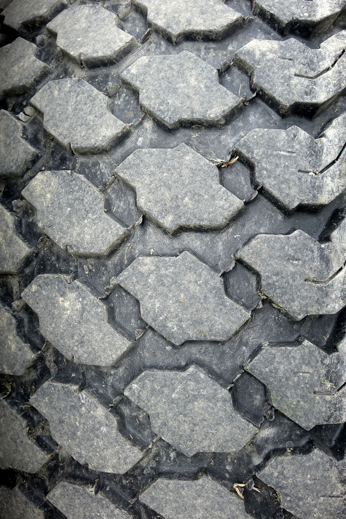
point 82,275 depth	29.2 cm.
camera-to-octagonal tread block near 190,411 distance	27.1 cm.
direct distance point 340,308–the octagonal tread block near 190,411	8.1 cm.
